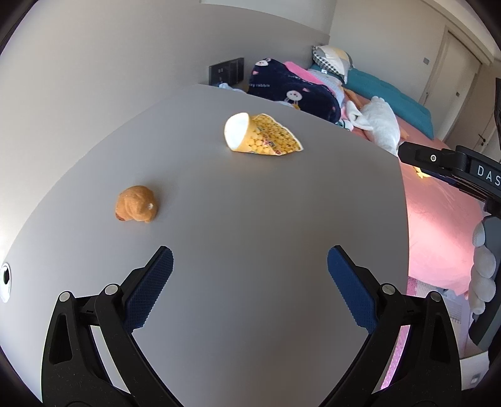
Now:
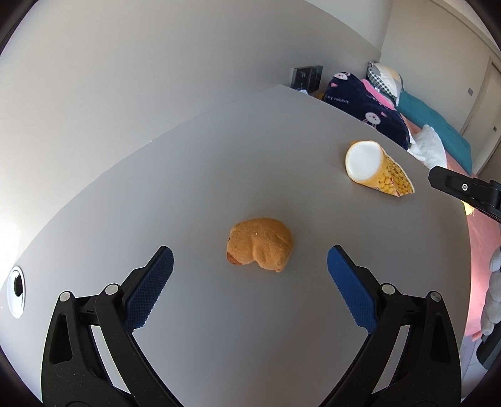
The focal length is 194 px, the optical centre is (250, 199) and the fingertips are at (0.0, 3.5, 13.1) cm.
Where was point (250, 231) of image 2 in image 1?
[124, 195]
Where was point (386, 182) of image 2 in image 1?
[258, 144]
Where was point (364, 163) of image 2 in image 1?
[236, 133]
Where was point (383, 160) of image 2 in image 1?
[249, 125]
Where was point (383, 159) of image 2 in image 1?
[249, 125]
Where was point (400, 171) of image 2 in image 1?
[287, 133]
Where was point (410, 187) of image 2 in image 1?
[296, 145]
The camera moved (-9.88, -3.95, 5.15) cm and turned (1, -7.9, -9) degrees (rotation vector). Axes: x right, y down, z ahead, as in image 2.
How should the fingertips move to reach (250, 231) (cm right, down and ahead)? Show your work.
Same point in image 1: (124, 195)
Lens distortion: too large to triangulate
Depth by eye ≈ 12.3 cm
Right of the camera = (x - centre x) · depth / focal length = (250 - 250) · 12.3 / 194 = 0.0 cm
Down from the camera = (y - centre y) · depth / focal length = (231 - 199) · 12.3 / 194 = 2.0 cm
Offset = (right, down, depth) - fingertips = (0.0, 2.0, 12.3) - (0.0, 3.5, 13.1) = (0.0, -1.5, -0.8) cm
Between the fingers? maybe
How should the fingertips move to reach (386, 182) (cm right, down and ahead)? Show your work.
Same point in image 1: (258, 144)
Lens distortion: too large to triangulate
Depth by eye ≈ 17.4 cm
Right of the camera ≈ 14.9 cm
Down from the camera ≈ -1.8 cm
Offset = (right, down, depth) - fingertips = (14.9, -1.8, 17.4) - (0.0, 3.5, 13.1) = (14.9, -5.3, 4.3) cm
Between the fingers? no
